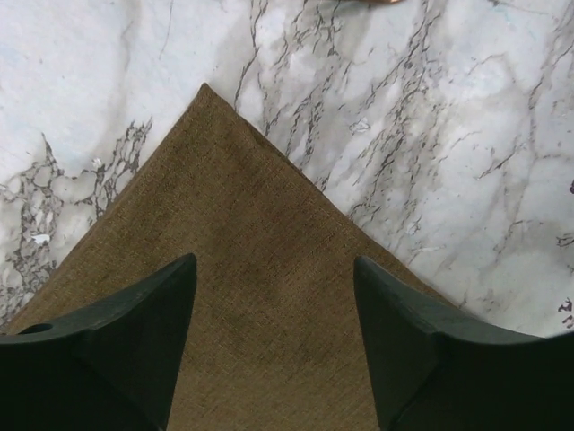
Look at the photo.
Input: I'm wondering how far point (261, 30) is from point (11, 318). Give it in metres. Number only.
Output: 0.221
Input: Range to point (309, 183) (metres)? Number only.
Output: 0.203
Input: Estimate how far point (442, 89) lies from point (291, 398) in the physical scene. Give it in metres. Number only.
Output: 0.203
Input: Is point (134, 309) nearer the camera than point (291, 398) is?
Output: yes
Input: Give me the range from the camera to point (261, 30). Give it in metres. Number only.
Output: 0.187
